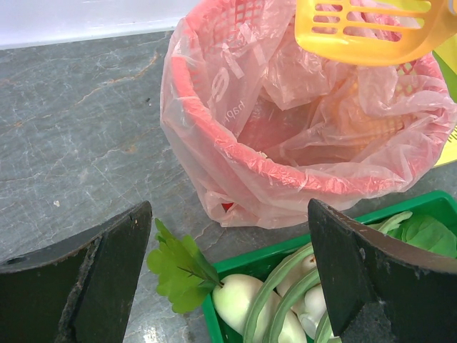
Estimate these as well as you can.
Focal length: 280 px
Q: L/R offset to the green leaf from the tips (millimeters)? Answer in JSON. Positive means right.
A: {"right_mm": -50}
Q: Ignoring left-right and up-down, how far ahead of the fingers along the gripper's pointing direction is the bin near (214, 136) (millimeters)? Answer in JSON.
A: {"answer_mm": 66}
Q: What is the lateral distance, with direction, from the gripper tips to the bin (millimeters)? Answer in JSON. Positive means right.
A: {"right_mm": -10}
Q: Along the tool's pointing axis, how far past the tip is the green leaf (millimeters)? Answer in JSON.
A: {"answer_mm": 16}
